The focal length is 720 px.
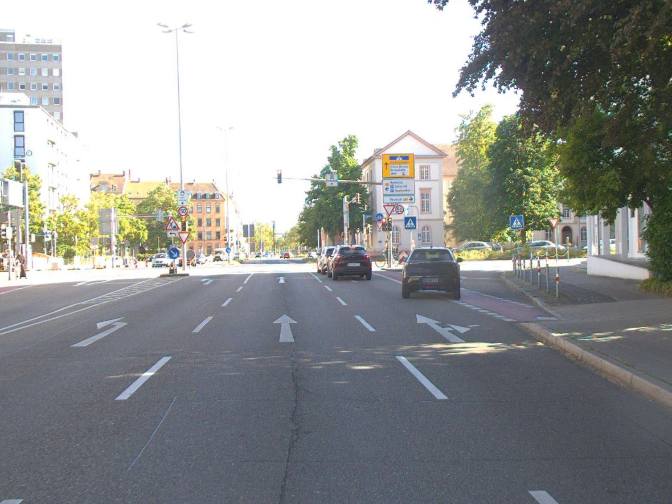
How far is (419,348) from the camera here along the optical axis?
11158mm

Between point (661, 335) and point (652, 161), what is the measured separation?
9.96 m

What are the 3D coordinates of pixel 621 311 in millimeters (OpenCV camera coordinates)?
(6437, 1286, 16135)

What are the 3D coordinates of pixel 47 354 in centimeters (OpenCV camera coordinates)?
(-428, 146, 1076)

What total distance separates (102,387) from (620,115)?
13.4 meters

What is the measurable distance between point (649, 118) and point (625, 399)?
1100 centimetres

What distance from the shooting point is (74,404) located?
7204 millimetres

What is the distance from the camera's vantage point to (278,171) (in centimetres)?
4481

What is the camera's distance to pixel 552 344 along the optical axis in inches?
458

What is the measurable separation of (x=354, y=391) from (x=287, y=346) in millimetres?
3596

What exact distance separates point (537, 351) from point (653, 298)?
990 cm

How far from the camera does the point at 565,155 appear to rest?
20.6 m

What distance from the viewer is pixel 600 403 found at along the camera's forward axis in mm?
7245

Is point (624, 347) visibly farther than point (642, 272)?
No

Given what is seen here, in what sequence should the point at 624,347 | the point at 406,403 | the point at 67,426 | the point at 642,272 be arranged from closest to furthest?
the point at 67,426, the point at 406,403, the point at 624,347, the point at 642,272

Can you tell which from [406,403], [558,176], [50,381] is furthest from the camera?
[558,176]

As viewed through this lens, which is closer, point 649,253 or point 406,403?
point 406,403

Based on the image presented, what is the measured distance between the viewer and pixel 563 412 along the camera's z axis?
6881 millimetres

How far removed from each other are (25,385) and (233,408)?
9.83ft

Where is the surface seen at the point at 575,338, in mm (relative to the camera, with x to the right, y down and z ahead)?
(3820, 1307, 11405)

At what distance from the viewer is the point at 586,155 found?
66.4 feet

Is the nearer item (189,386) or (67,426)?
(67,426)

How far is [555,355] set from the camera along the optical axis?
10.4m
